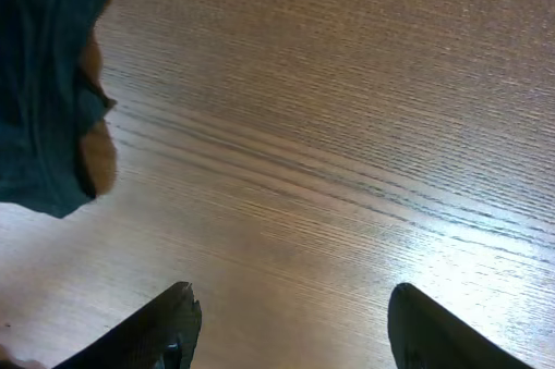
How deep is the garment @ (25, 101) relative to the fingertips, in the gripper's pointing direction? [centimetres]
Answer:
15.5 centimetres
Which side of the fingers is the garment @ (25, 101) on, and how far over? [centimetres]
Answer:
17.6 centimetres left
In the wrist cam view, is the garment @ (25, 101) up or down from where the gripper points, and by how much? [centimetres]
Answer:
1.8 centimetres up
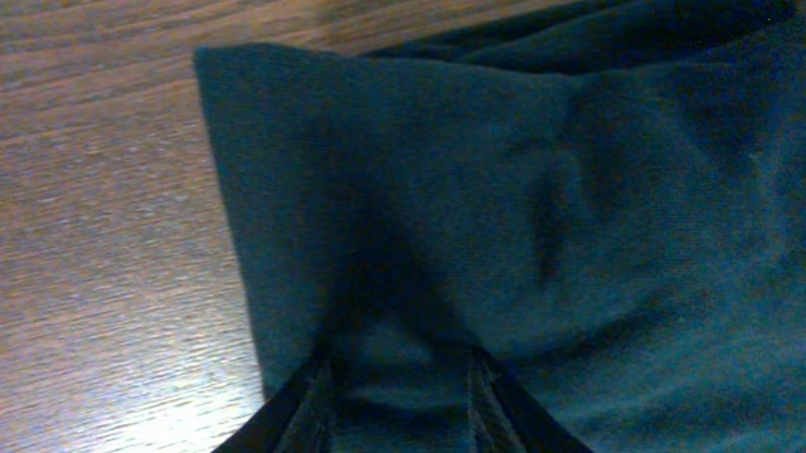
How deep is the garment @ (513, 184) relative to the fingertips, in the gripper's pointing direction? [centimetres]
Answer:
3.1 centimetres
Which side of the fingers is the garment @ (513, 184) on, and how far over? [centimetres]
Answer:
3.0 centimetres right
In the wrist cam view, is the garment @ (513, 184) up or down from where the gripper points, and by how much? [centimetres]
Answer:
3.5 centimetres up
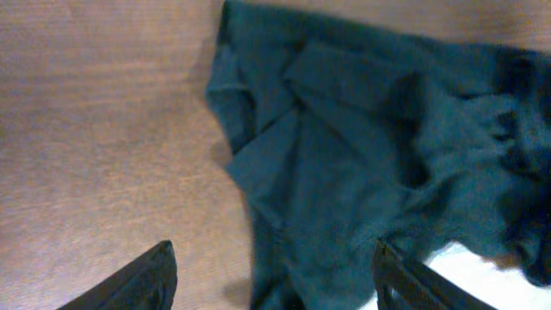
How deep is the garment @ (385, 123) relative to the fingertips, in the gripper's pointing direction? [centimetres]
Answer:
9.8 centimetres
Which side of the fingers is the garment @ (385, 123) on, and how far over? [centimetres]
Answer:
7.0 centimetres right
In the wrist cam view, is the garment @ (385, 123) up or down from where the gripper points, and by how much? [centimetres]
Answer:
1.3 centimetres up
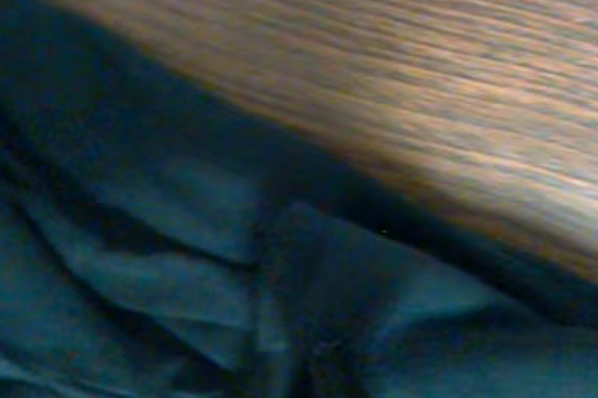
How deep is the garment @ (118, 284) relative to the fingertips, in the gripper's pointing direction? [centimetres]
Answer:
4.6 centimetres
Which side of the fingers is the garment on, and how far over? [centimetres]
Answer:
5.0 centimetres left
